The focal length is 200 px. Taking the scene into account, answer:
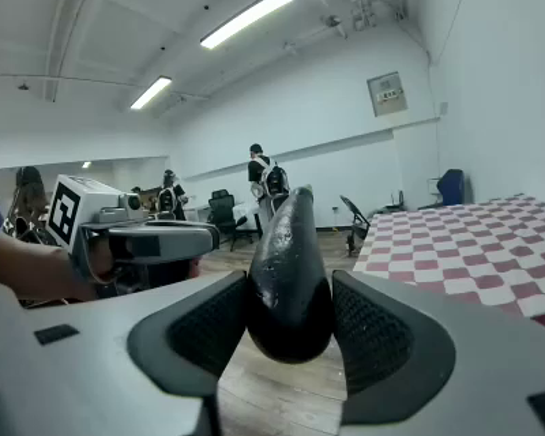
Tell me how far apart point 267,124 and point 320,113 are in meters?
0.866

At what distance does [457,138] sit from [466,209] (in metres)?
1.287

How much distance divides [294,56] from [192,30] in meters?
1.414

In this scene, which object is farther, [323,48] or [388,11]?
[323,48]

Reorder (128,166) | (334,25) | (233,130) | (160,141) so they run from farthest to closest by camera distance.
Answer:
1. (128,166)
2. (160,141)
3. (233,130)
4. (334,25)

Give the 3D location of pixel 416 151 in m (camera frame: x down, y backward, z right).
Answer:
(-0.717, -2.004, 1.710)

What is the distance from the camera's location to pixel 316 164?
2785mm

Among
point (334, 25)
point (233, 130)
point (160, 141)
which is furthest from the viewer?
point (160, 141)

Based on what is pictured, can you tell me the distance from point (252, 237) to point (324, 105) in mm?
2433

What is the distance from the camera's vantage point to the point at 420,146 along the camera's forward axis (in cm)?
195.5

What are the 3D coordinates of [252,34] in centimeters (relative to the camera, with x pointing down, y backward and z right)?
(-225.7, -192.2, -30.1)

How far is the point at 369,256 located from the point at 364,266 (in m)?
0.080

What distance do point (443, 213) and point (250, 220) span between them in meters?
3.088

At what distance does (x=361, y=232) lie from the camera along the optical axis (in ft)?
6.288

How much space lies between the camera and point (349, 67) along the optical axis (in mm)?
1985

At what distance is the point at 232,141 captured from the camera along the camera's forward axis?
3.358m

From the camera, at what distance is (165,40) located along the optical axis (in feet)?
5.992

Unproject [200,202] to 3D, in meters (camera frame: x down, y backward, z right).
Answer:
(-0.307, -4.401, -1.559)

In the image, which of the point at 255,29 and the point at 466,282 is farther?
the point at 255,29

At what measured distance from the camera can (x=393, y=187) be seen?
92.57 inches

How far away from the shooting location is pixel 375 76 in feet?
6.179

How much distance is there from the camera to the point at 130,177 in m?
4.973

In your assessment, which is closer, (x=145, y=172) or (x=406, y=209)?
(x=406, y=209)
